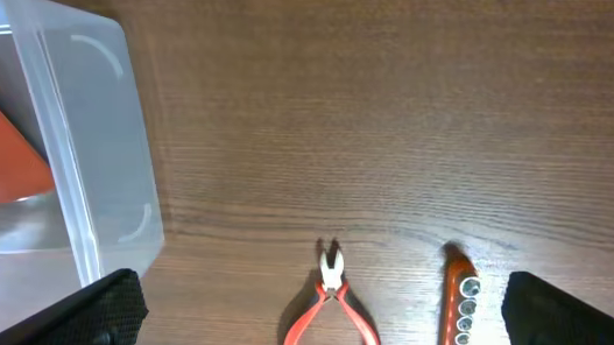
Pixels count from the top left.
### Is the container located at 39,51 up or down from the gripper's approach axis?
For pointing at the container located at 39,51, the required vertical shift in the tool frame is up.

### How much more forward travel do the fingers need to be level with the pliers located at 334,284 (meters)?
The remaining forward travel before the fingers are even with the pliers located at 334,284 is 0.137 m.

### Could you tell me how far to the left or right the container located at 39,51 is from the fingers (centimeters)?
In the left-right direction, the container located at 39,51 is displaced from the claw by 11.4 cm left.

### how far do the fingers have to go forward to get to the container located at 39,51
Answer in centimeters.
In the gripper's forward direction, the gap from the tips to the container located at 39,51 measures 8.2 cm.

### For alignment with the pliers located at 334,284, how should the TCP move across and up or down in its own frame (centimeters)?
The alignment correction needed for the pliers located at 334,284 in the end effector's frame is 1.0 cm right and 13.2 cm down.

